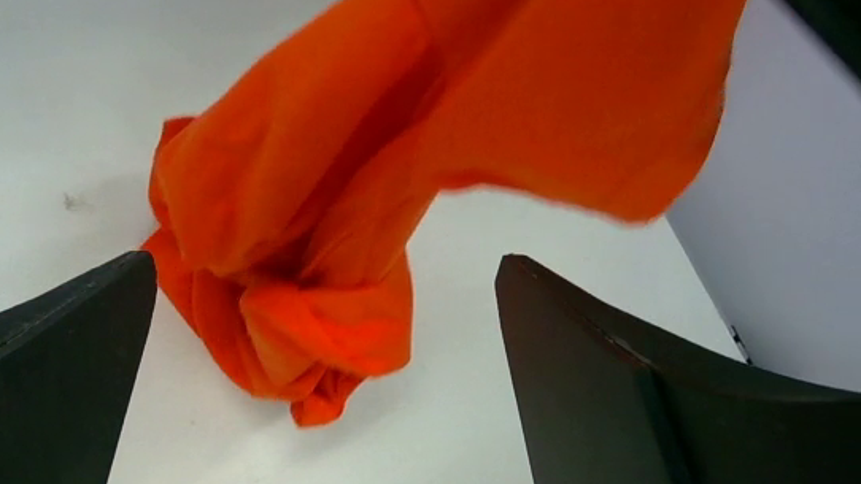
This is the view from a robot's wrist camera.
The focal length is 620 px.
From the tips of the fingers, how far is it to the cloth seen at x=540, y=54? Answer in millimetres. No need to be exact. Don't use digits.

seventy-five millimetres

